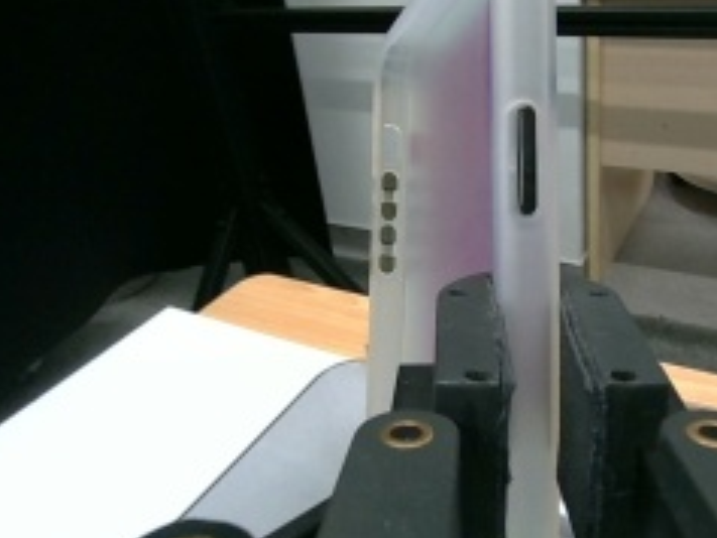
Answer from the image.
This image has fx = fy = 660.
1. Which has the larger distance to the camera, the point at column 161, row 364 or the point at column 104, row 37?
point at column 104, row 37
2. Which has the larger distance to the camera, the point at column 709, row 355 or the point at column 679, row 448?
point at column 709, row 355
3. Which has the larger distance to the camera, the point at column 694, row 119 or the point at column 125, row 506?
point at column 694, row 119
